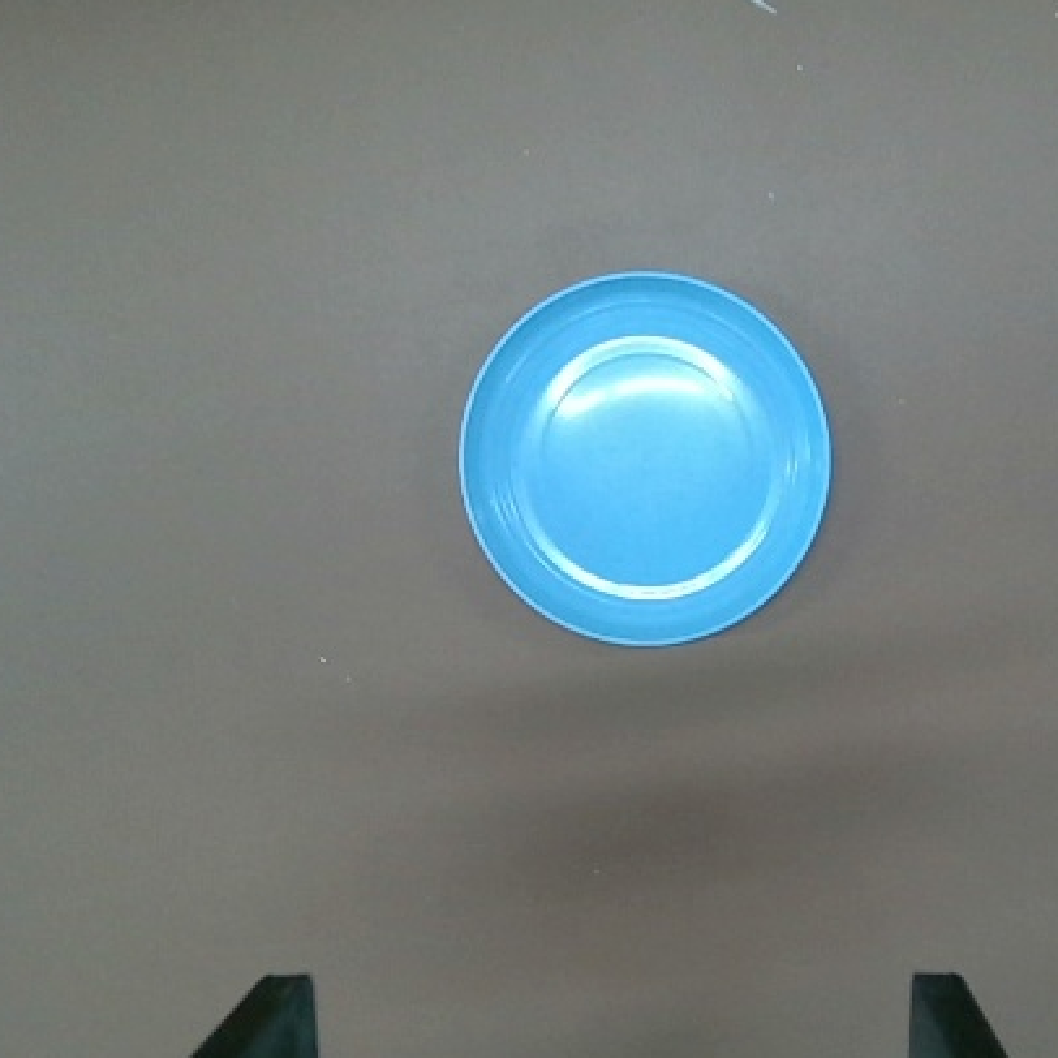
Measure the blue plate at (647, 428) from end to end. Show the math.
Real size ≈ 19.7 cm
Endpoints: (469, 400), (820, 517)
Size in pixels = sqrt((820 - 469)^2 + (517 - 400)^2) = 370 px
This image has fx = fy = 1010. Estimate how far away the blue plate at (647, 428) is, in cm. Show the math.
Depth = focal length * real size / size in pixels = 1010 * 19.7 / 370 = 53.8 cm
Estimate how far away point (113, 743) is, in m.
0.587
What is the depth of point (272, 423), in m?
0.556
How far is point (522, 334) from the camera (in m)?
0.532
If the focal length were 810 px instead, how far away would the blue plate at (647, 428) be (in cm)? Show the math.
Depth = focal length * real size / size in pixels = 810 * 19.7 / 370 = 43.1 cm
